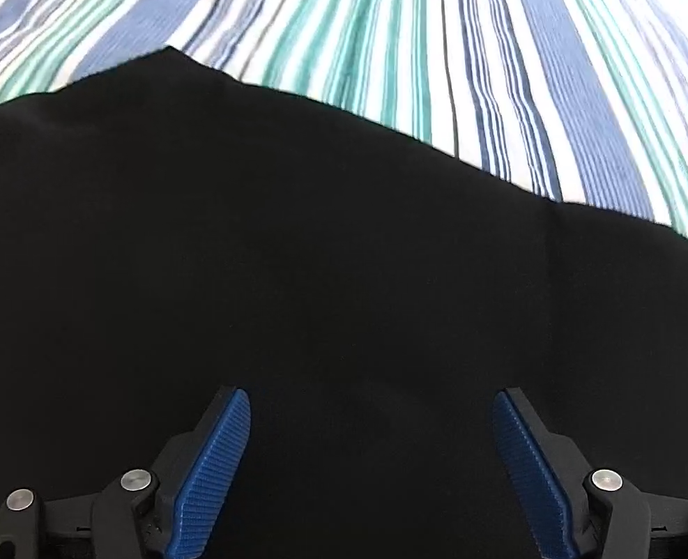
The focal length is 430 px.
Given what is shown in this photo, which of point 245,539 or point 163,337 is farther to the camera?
point 163,337

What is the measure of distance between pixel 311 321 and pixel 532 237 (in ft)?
0.34

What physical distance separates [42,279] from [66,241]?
19 millimetres

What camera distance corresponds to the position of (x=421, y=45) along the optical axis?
0.25m

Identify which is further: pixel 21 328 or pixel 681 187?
pixel 681 187

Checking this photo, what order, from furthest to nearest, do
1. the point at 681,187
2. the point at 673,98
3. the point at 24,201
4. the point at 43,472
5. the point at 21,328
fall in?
the point at 673,98 → the point at 681,187 → the point at 24,201 → the point at 21,328 → the point at 43,472

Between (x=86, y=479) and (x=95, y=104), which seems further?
(x=95, y=104)

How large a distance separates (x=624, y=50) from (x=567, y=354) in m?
0.32

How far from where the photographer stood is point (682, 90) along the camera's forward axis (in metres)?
0.28

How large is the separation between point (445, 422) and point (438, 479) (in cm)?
2.0

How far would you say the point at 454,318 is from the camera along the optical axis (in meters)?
0.15

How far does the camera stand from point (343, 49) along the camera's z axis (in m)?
0.24

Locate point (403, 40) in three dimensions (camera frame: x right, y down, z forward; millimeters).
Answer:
(38, -159, 253)

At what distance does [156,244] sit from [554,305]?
159mm

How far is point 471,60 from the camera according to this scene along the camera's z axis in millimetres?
249

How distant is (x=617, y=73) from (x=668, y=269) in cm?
19.7

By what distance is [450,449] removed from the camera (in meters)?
0.13

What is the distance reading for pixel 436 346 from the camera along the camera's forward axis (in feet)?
0.48

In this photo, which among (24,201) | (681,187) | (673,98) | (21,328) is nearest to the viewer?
(21,328)

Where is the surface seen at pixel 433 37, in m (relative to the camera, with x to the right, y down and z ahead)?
(0.060, -0.167, 0.258)

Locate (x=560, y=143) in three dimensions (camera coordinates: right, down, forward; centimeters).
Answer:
(12.6, -8.1, 22.1)

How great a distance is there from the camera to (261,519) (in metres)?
0.11

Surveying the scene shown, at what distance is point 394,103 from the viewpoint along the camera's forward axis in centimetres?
22.1
